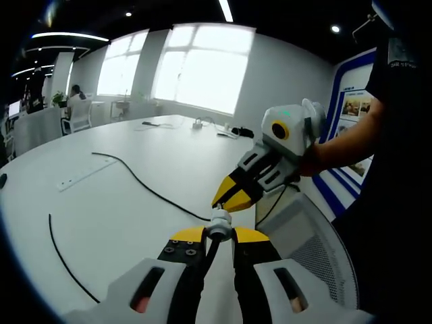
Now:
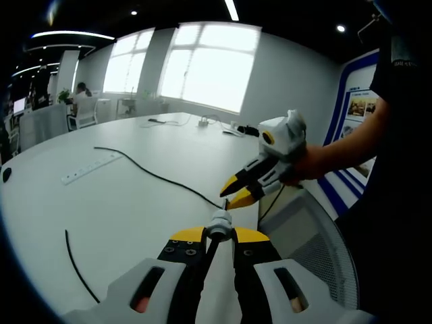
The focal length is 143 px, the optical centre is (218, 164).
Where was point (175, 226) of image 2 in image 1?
[171, 232]
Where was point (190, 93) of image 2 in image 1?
[183, 95]
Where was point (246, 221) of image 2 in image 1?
[243, 223]
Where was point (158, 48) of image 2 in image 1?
[152, 50]
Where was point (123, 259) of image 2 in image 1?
[121, 267]
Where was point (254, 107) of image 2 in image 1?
[248, 109]
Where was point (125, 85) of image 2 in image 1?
[119, 87]
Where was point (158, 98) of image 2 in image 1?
[151, 101]
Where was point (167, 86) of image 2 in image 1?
[161, 88]
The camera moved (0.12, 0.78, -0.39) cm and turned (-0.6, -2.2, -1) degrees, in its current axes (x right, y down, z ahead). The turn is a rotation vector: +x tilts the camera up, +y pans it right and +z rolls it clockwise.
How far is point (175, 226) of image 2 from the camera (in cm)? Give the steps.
Same point in image 1: (171, 232)
Lens distortion: too large to triangulate
Estimated depth ~ 30.7 cm
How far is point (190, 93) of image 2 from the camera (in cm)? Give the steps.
Same point in image 1: (183, 95)
Lens distortion: too large to triangulate
Estimated depth ~ 245.6 cm
